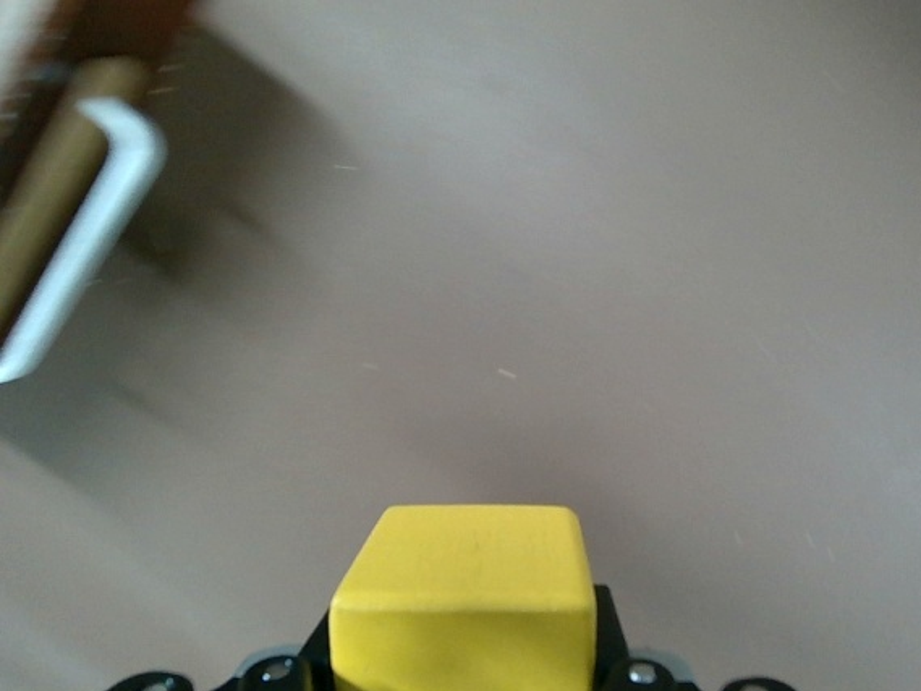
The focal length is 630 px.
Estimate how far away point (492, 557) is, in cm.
14.2
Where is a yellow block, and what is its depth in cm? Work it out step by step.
Position in the image: (465, 615)
Edge pixels: (331, 641), (594, 641)
Size in pixels = 594 - 331 = 263 px
True size: about 5.1 cm
Distance from the camera = focal length * true size / size in pixels = 630 * 5.1 / 263 = 12.2 cm
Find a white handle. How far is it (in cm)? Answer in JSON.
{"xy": [135, 161], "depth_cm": 30.5}
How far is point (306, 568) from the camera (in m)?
0.506
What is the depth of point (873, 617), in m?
0.489
